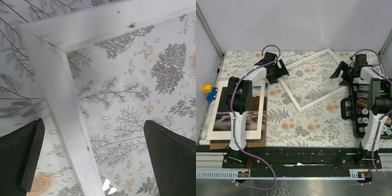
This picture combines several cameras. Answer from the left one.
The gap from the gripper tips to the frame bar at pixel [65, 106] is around 30 mm.
